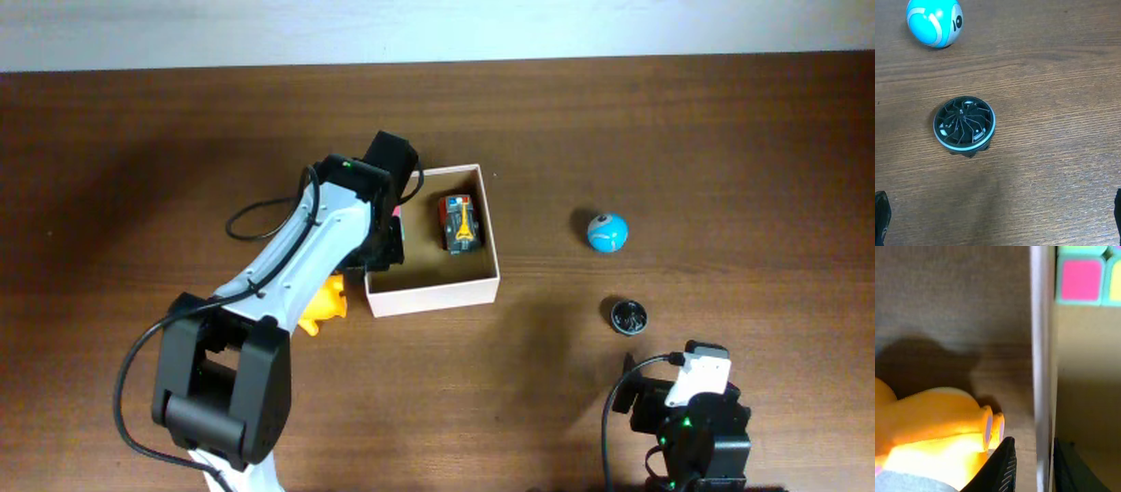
### Given the spot at pixel (976,438) and the spot at pixel (973,329), return the one closer to the camera.
The spot at pixel (976,438)

### The spot at pixel (1017,380) or the spot at pixel (934,419), farther from camera?
The spot at pixel (1017,380)

### Determine whether the spot at pixel (1104,393) or the spot at pixel (888,353) is closer to the camera.
The spot at pixel (1104,393)

### Find the distance between the spot at pixel (1004,371) and the camera. Roughly is fine.
17 centimeters

